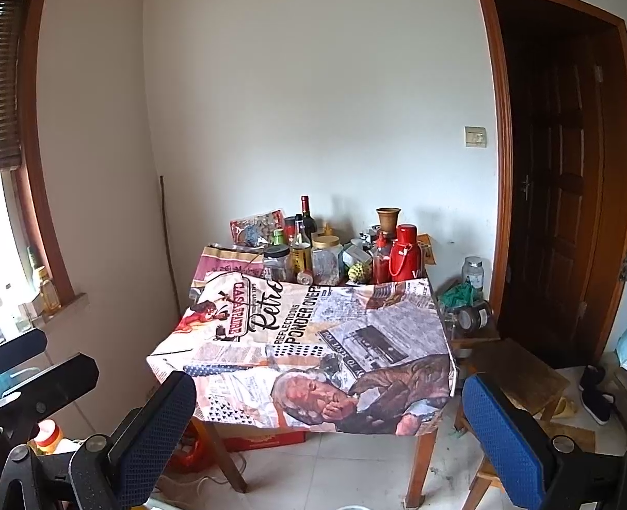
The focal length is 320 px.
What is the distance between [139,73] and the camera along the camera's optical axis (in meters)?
1.198

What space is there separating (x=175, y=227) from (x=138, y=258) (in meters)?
0.269

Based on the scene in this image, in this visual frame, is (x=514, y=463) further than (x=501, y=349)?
No

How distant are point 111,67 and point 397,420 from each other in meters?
1.677

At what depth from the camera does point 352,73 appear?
112.1 cm

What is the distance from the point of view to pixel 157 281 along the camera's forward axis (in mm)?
1405

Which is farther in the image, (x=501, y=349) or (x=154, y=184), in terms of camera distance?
(x=154, y=184)

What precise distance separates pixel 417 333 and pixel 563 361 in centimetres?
154.1

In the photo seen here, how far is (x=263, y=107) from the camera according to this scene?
1.233 metres

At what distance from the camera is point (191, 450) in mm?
1036

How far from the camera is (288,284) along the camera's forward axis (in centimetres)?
105.3

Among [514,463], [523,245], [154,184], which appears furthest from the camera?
[523,245]

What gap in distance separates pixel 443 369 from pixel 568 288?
5.494 ft

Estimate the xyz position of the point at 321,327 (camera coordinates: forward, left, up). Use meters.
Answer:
(0.832, -0.020, -0.193)

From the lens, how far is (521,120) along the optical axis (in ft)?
5.849

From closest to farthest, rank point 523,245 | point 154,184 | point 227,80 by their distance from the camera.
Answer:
point 227,80, point 154,184, point 523,245

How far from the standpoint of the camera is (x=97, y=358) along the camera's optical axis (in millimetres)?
970

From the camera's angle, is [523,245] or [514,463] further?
[523,245]

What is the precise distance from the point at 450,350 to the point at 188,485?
1210 mm

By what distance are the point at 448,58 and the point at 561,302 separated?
1.686 metres

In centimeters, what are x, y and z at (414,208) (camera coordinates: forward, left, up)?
(126.4, -41.5, 19.8)

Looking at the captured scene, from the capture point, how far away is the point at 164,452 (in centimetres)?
7.9

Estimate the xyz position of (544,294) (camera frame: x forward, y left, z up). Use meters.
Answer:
(1.817, -1.643, -0.242)
